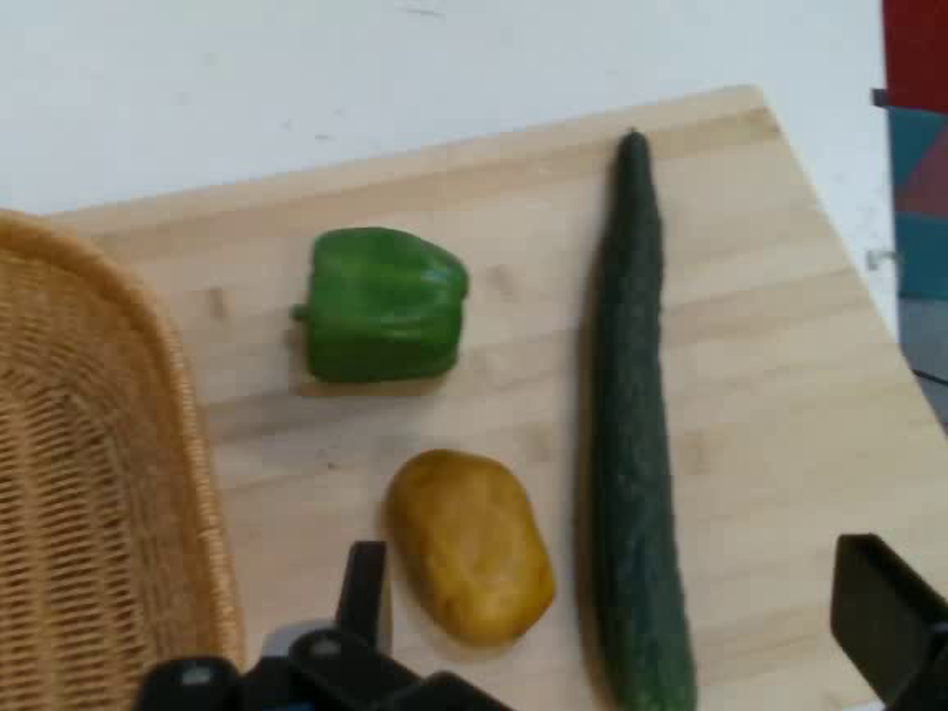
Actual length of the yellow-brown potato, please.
0.092 m
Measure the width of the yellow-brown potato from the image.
0.063 m
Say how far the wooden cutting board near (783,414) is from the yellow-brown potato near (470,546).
0.192 m
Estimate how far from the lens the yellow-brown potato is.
0.426 m
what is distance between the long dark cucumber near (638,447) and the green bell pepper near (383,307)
0.135 m
